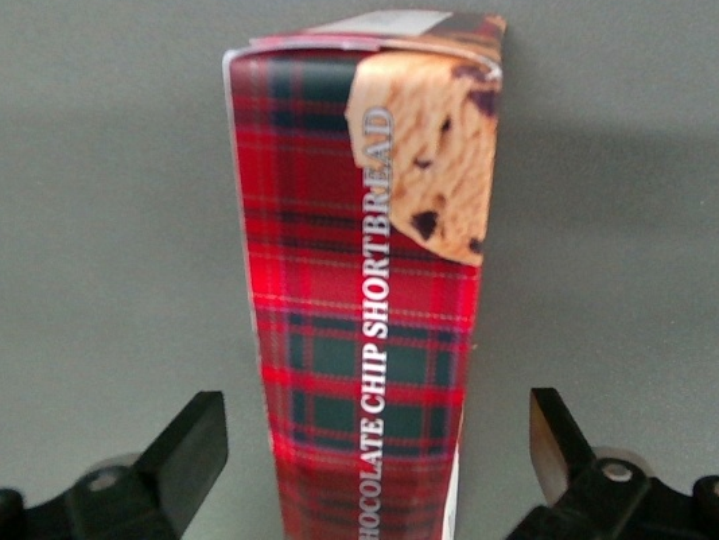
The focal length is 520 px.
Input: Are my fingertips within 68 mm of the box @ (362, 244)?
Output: nope
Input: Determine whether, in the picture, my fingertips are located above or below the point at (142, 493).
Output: above
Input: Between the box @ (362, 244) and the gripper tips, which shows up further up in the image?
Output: the box @ (362, 244)
